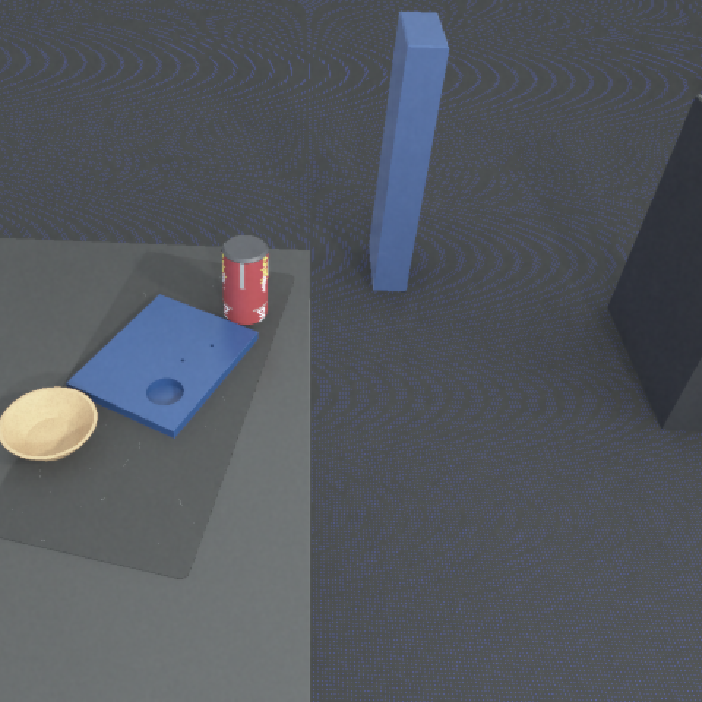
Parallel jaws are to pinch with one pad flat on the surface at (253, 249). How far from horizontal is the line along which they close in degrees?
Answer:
89°
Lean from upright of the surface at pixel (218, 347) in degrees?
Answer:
90°
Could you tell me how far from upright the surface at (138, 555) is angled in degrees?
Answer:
90°
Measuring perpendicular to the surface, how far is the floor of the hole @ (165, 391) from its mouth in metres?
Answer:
0.013 meters
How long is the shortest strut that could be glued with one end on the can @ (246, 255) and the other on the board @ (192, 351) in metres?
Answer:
0.009 meters
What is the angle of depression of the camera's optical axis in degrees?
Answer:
43°
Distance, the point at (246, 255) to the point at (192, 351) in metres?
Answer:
0.155 meters
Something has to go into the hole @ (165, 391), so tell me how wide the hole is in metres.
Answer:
0.050 meters
